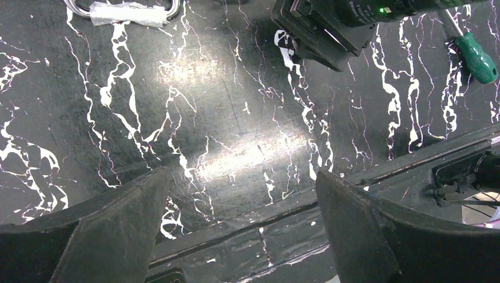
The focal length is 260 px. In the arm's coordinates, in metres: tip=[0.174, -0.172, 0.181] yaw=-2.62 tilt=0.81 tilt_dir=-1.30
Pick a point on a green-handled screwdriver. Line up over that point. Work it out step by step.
Green-handled screwdriver: at (480, 64)
Spot straight below the gripper: (207, 145)
Offset right in the image ~ 0.407 m
Offset up in the image ~ 0.116 m
Image right, in the arm's axes = (cos(yaw), sin(yaw)) = (cos(-2.62), sin(-2.62)) = (-0.867, -0.498)
Image up, in the arm's axes = (-sin(yaw), cos(yaw)) = (0.498, -0.867)
Move = offset right * image right + offset up * image up = 0.407 * (-0.867, -0.498) + 0.116 * (0.498, -0.867) = (-0.295, -0.303) m
New position = tip + move = (0.174, -0.172) + (-0.295, -0.303) = (-0.121, -0.475) m
Distance to move = sqrt((-0.295)**2 + (-0.303)**2) = 0.423 m
Lined up to begin with (within 0.02 m)? 0.423 >= 0.02, so no
